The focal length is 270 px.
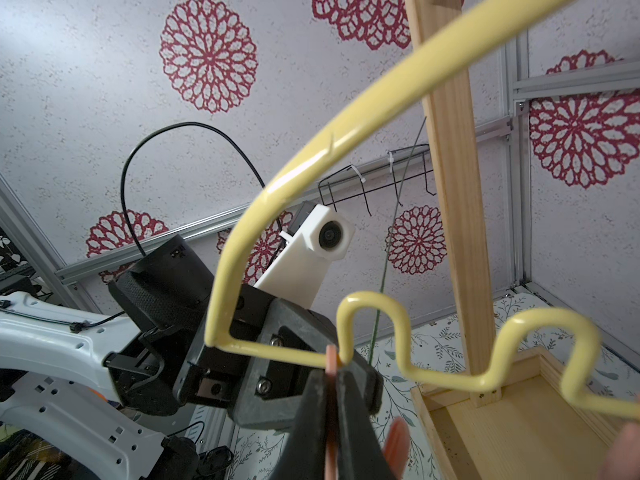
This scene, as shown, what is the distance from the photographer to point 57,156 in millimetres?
538

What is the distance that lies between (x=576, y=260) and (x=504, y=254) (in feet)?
0.522

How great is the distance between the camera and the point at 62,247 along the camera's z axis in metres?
0.607

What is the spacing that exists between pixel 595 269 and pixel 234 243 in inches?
26.63

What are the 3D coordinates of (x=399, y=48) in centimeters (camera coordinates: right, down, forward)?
(15.3, -34.1, 50.0)

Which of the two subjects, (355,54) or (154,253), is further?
(355,54)

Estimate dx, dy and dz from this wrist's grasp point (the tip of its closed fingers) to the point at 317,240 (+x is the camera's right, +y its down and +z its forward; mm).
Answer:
(-7, -49, 102)

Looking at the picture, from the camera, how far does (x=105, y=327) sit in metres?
0.273

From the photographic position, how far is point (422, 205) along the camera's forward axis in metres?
0.617

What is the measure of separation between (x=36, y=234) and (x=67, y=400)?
41.1cm

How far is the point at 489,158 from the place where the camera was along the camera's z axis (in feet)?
1.901

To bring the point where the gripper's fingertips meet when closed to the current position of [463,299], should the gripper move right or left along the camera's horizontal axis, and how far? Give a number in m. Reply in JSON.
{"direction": "right", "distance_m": 0.195}

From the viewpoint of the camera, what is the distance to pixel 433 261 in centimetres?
67.3

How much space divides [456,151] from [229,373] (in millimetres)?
296

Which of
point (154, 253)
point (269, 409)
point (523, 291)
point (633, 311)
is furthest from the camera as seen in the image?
point (523, 291)

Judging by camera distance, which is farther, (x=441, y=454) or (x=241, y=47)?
(x=241, y=47)

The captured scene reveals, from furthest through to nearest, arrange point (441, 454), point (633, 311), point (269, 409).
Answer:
point (633, 311), point (441, 454), point (269, 409)

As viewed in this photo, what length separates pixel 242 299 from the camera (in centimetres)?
16.7

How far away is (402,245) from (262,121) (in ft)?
1.339

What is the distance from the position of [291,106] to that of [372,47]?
0.184 m

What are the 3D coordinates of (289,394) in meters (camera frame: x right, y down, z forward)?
(-0.009, 0.043, 0.081)

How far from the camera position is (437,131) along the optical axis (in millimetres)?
286

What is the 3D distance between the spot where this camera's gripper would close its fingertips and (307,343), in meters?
0.069

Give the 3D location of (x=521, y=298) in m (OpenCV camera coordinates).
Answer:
(0.473, 0.128, 0.612)

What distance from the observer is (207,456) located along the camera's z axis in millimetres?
530

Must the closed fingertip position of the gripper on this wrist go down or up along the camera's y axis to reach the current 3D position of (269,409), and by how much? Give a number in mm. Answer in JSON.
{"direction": "down", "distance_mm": 33}
